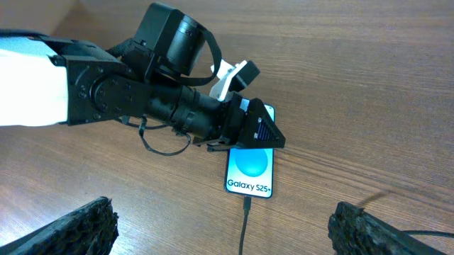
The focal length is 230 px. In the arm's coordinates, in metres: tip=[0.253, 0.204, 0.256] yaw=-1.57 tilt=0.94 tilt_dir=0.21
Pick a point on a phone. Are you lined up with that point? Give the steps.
Phone: pixel (248, 181)
Going straight down, the gripper lands at: (277, 236)
Error right in the picture ≈ -0.037 m
Error up in the picture ≈ 0.079 m
Picture right, in the arm's axes = (cos(yaw), sin(yaw)) = (cos(-1.57), sin(-1.57)) = (0.001, -1.000)
Picture up, in the arm's axes = (-sin(yaw), cos(yaw)) = (1.000, 0.001)
Move = error right × picture right + error up × picture up = -0.037 × (0.001, -1.000) + 0.079 × (1.000, 0.001) = (0.079, 0.037) m
New position = tip + move = (0.253, 0.204) + (0.079, 0.037) = (0.332, 0.241) m
Distance to move = √(0.079² + 0.037²) = 0.087 m
Lined up (within 0.02 m)? 0.087 ≥ 0.02, so no
